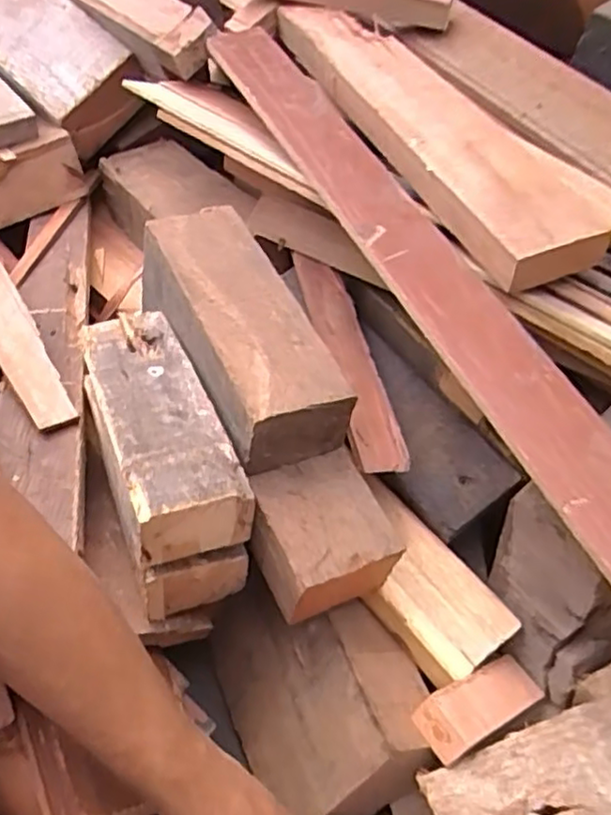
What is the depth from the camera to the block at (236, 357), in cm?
50.1
